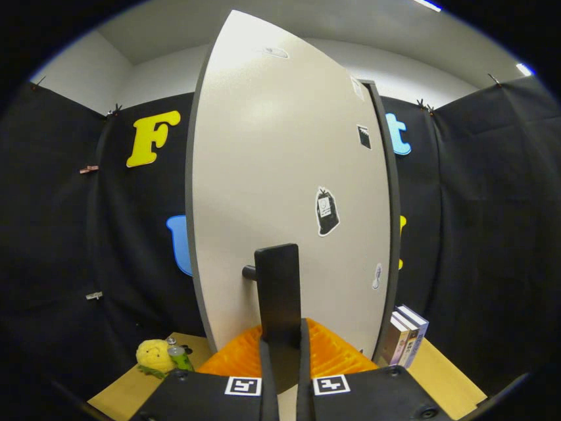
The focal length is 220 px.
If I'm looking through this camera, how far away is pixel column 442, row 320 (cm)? Estimated at 75.7 cm.
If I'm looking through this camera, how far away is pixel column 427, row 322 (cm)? Estimated at 41.0 cm.
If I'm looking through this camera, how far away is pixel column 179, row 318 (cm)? Estimated at 77.2 cm.
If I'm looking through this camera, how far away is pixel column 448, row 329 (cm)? Estimated at 69.5 cm.
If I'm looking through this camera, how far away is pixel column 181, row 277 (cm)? Estimated at 79.4 cm.
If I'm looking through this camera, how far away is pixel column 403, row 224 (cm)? Estimated at 88.8 cm.
